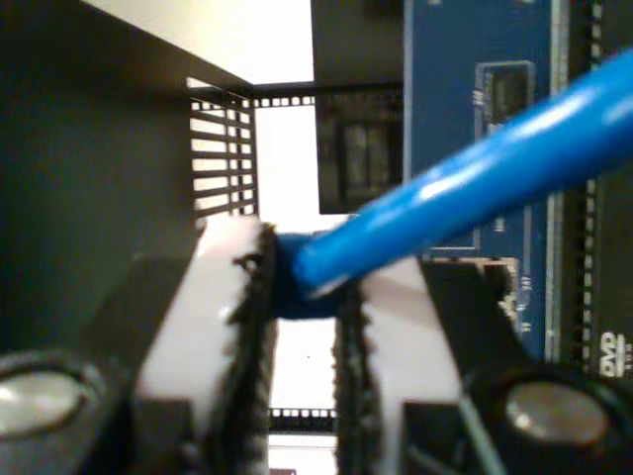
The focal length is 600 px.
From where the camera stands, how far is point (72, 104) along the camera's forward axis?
10.70 inches

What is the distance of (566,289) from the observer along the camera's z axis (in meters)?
0.18

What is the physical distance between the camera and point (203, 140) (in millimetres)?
440

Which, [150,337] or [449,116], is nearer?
[150,337]

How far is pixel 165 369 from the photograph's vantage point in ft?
0.21

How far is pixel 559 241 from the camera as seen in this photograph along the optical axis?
182 mm

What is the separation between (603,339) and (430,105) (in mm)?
88

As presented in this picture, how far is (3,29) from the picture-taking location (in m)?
0.23

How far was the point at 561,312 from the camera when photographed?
18.5cm

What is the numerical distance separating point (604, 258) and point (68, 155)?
0.724ft

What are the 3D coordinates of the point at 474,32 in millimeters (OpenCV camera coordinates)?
(46, -62, 185)

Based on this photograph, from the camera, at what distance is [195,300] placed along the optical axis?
78 millimetres

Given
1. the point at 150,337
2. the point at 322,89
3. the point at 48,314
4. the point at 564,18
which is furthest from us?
the point at 322,89

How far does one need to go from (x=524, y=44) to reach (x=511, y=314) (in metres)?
0.08

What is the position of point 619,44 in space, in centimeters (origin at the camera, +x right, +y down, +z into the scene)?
(8.4, -5.5, 17.3)

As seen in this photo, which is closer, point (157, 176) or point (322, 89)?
point (157, 176)
